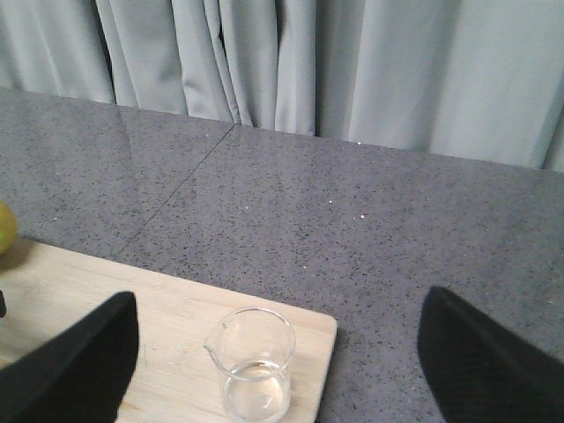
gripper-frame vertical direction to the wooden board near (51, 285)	down
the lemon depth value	14.5 inches
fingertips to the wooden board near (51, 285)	12.2 inches
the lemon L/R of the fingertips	left
